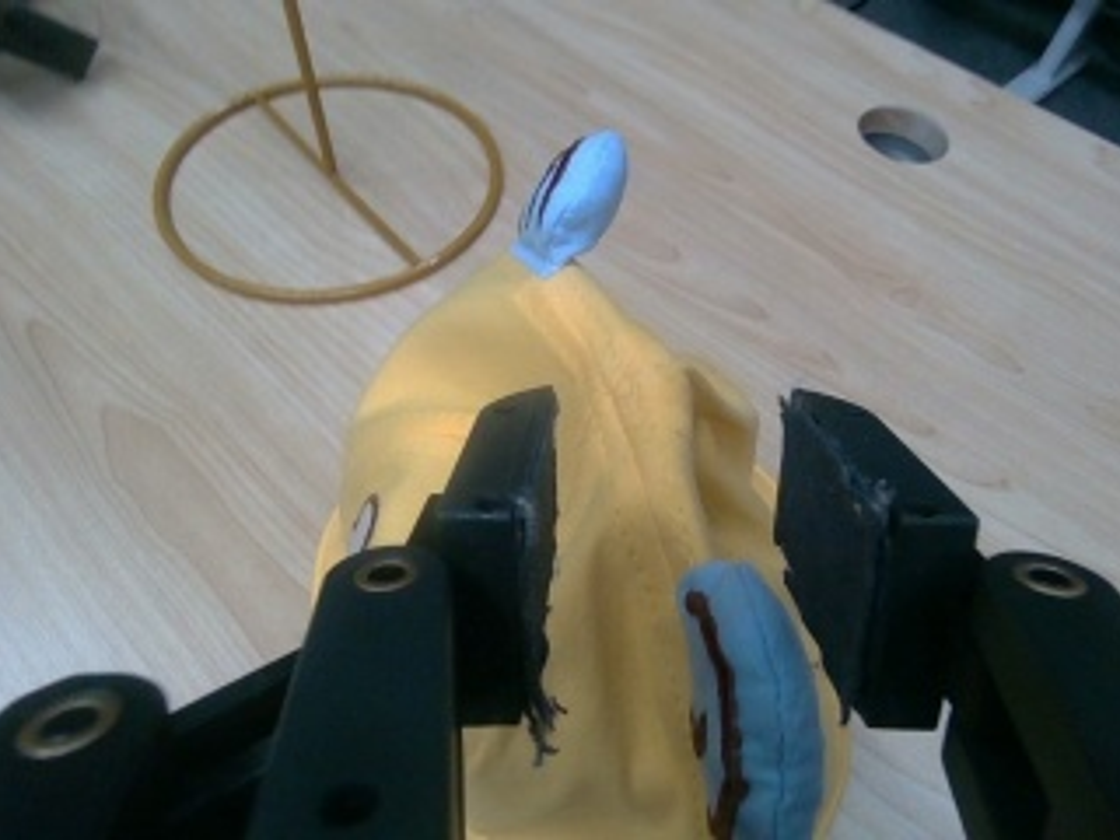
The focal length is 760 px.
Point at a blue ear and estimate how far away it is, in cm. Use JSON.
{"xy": [579, 197], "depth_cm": 16.5}
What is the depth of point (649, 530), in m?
0.117
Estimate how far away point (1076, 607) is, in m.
0.065
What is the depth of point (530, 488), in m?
0.079
